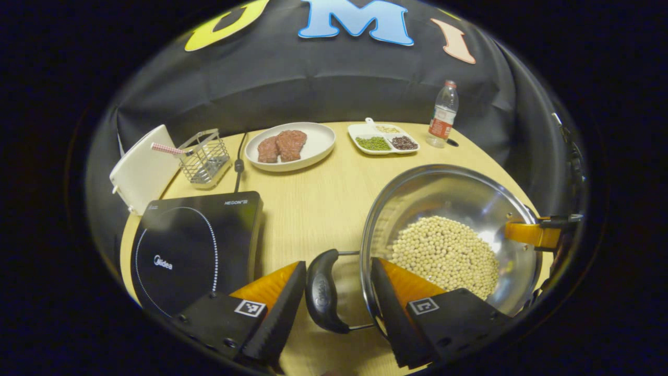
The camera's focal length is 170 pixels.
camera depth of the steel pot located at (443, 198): 0.211 meters
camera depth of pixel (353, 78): 0.402 meters
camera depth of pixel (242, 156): 0.377 meters
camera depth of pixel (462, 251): 0.169 meters
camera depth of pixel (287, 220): 0.240 meters
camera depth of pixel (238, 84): 0.350 meters
